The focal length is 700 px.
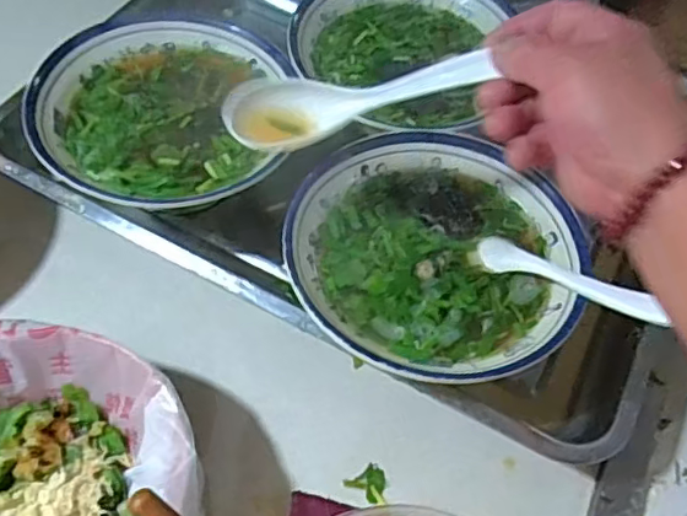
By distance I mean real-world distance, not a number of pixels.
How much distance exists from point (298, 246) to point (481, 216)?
131mm

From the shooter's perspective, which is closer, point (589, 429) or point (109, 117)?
point (589, 429)

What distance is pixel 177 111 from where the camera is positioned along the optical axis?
0.53 meters

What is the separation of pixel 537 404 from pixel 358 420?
0.398 ft

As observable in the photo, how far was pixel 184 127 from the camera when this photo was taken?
0.52 m

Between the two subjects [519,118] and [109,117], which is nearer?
[519,118]

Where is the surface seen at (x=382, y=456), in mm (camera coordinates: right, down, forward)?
(25, 128, 454)

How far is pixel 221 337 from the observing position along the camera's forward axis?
494 mm

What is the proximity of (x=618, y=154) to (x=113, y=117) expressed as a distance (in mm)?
367

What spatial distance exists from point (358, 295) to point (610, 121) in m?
0.20

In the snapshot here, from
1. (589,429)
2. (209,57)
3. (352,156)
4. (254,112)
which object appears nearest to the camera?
(254,112)

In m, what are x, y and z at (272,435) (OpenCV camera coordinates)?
(-0.046, 0.115, 0.458)

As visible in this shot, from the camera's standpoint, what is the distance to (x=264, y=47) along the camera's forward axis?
1.845 feet

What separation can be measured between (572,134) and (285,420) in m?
0.26

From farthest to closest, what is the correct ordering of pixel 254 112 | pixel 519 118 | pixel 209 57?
pixel 209 57 → pixel 254 112 → pixel 519 118

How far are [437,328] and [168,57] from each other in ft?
1.02

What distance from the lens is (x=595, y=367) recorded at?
0.48 meters

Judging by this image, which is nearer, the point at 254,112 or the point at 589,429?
the point at 254,112

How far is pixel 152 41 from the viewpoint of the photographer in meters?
0.57

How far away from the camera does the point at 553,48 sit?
333 mm

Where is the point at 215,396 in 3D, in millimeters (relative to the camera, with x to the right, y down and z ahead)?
(-85, 92, 469)

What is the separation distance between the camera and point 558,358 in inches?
19.55

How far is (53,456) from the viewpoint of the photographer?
16.05 inches
